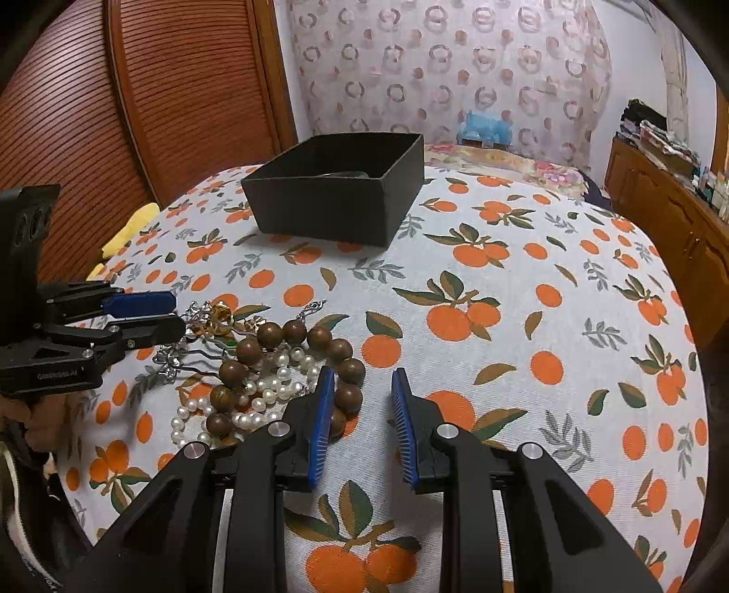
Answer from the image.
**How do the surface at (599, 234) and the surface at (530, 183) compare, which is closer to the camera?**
The surface at (599, 234) is nearer the lens.

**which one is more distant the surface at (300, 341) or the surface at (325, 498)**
The surface at (300, 341).

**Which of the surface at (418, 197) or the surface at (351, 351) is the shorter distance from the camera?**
the surface at (351, 351)

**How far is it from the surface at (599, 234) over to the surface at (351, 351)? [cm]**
My estimate is 26.5cm.

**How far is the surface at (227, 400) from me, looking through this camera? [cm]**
12.0cm, roughly.

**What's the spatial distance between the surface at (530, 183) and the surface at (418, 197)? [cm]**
Looks like 98.2cm.

